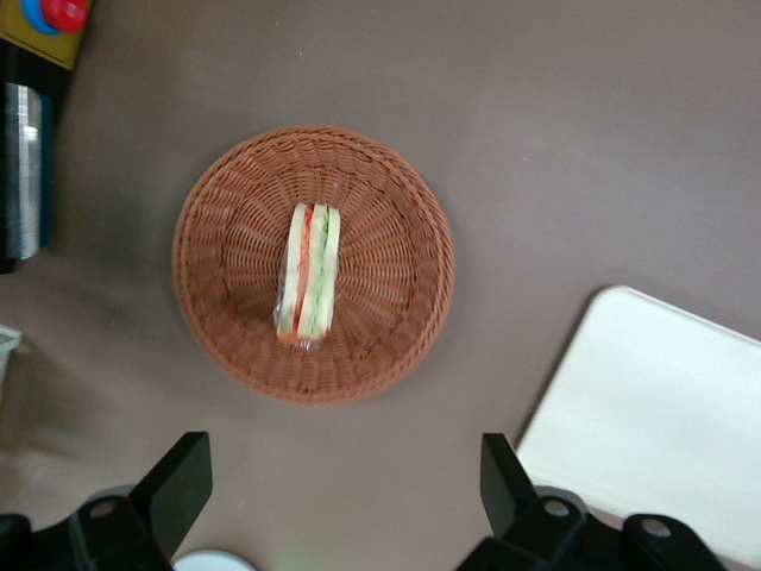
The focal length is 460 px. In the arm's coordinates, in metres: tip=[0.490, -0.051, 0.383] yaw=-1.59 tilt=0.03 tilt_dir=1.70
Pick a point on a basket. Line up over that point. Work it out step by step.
Basket: at (381, 262)
Where the gripper would land: (379, 283)
Offset right in the image ≈ 0.002 m
Offset up in the image ≈ 0.024 m
Image right, in the arm's axes = (cos(yaw), sin(yaw)) = (cos(-1.59), sin(-1.59)) = (-0.019, -1.000)
Image up, in the arm's axes = (-sin(yaw), cos(yaw)) = (1.000, -0.019)
Move = offset right · image right + offset up · image up = 0.002 · (-0.019, -1.000) + 0.024 · (1.000, -0.019) = (0.024, -0.002) m
Goal = tip + move = (0.490, -0.051) + (0.024, -0.002) = (0.514, -0.053) m
Length of the move = √(0.024² + (-0.002)²) = 0.024 m
Lined up before moving (within 0.02 m)? 0.024 ≥ 0.02, so no
